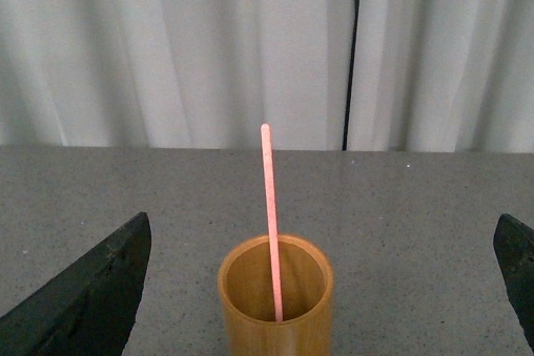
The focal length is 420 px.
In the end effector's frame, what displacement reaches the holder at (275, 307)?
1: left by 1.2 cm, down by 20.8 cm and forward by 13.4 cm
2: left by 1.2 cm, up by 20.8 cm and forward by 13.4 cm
1: left by 1.2 cm, down by 20.8 cm and forward by 13.4 cm
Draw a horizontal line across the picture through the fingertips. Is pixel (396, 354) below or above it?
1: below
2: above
1: below
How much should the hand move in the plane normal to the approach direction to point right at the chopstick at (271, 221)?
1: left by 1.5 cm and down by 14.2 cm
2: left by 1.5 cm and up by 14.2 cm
1: left by 1.5 cm and down by 14.2 cm
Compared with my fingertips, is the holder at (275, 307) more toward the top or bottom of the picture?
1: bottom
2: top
1: bottom
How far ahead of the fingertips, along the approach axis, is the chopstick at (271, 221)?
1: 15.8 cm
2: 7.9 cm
1: 15.8 cm
